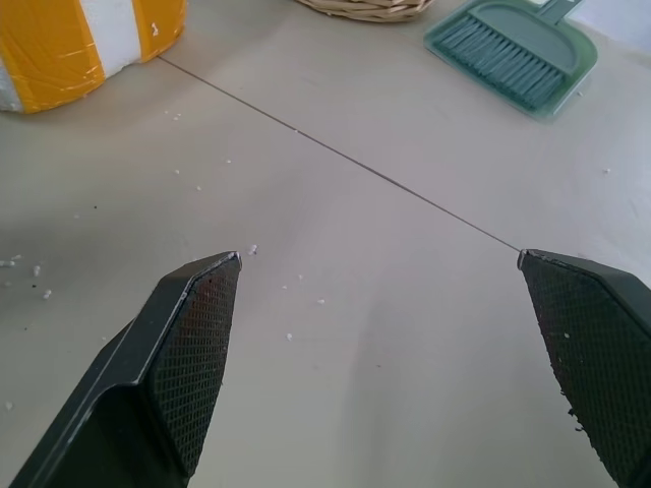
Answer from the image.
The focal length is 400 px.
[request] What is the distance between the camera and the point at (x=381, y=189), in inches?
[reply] approximately 11.5 inches
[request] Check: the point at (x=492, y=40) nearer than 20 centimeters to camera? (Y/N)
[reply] N
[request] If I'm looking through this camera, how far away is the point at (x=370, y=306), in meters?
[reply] approximately 0.232 meters
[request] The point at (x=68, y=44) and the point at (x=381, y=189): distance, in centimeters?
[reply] approximately 21.5 centimeters
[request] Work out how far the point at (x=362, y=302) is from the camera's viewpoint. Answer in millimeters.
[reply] approximately 232 millimeters
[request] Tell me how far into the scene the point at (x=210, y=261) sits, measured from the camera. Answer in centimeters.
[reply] approximately 9.0 centimeters
